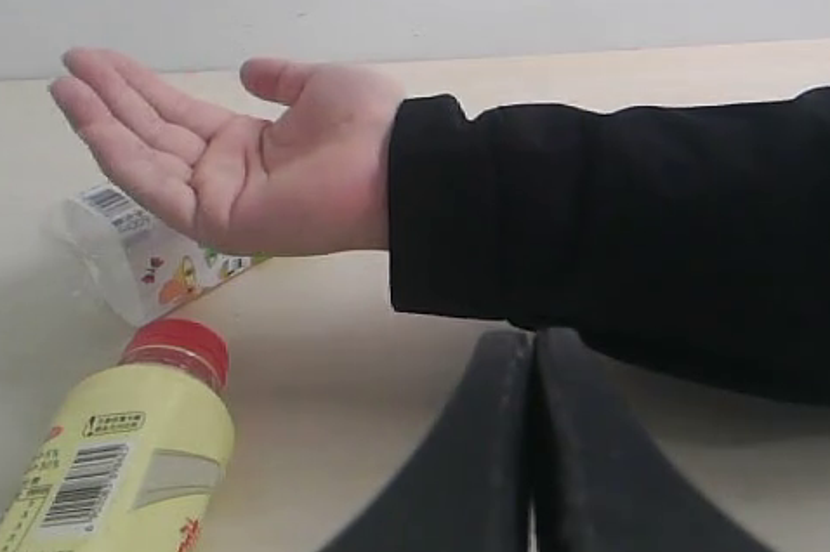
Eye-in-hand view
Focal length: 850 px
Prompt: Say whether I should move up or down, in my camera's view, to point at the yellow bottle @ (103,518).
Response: Down

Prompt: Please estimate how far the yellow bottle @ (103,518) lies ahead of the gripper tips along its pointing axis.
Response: 10.3 centimeters

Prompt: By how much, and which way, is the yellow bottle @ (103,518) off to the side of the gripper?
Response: Left: 12.4 centimeters

